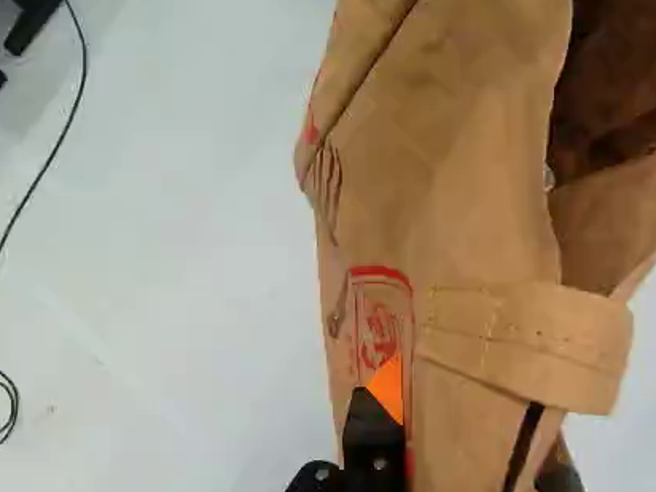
i need the depth for the point at (217, 10)
In metres, please.
1.62
Find the distance between the point at (644, 363) and the camera. In metres, please.
0.89
farther from camera: the point at (112, 88) or the point at (225, 249)?
point at (112, 88)
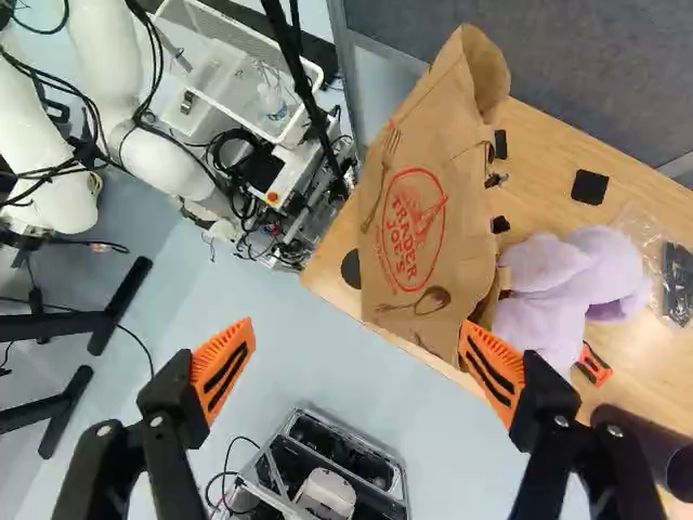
i need the depth for the point at (496, 450)
In metres, please.
1.10
Find the distance between the bag at (423, 205) and the camera. In metres, please.
0.36
farther from camera: the point at (212, 271) or the point at (337, 480)?
point at (212, 271)
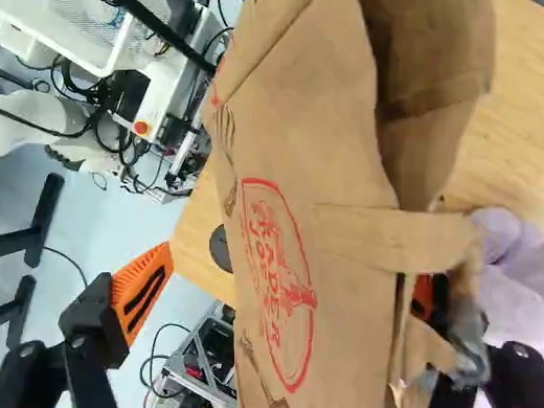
i need the depth for the point at (134, 352)
In metres, please.
1.37
Find the distance between the point at (133, 285) and the camera. In metres, please.
0.13
farther from camera: the point at (182, 318) or the point at (132, 60)?
point at (182, 318)
